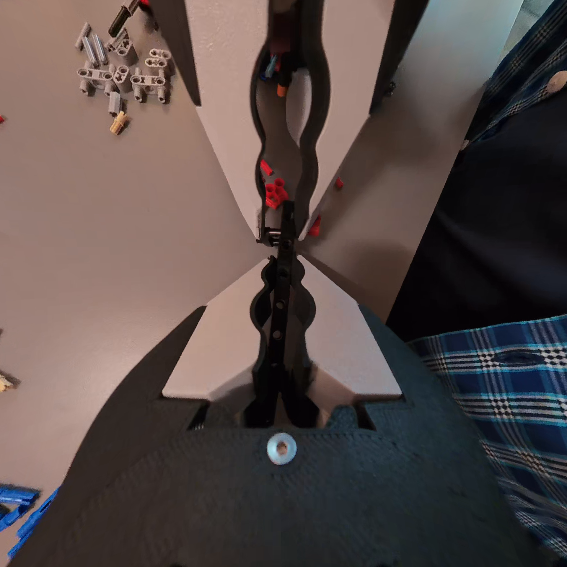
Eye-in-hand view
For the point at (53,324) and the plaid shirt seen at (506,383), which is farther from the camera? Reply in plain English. When the point at (53,324) and the plaid shirt seen at (506,383) are compared by camera distance, the farther is the point at (53,324).
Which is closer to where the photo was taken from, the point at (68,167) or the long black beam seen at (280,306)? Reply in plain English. Of the point at (68,167) and the long black beam seen at (280,306), the shallower in depth is the long black beam seen at (280,306).
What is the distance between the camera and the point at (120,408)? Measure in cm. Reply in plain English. The depth of the point at (120,408) is 6.0 centimetres.
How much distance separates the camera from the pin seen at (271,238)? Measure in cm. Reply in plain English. The estimated depth of the pin seen at (271,238) from the camera is 14.0 centimetres.
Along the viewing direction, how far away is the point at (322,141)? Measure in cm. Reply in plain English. In this image, the depth of the point at (322,141) is roughly 9.8 centimetres.
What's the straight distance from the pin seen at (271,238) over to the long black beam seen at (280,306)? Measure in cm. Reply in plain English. The distance of the pin seen at (271,238) from the long black beam seen at (280,306) is about 4.2 centimetres.
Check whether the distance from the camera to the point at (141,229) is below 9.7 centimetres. no
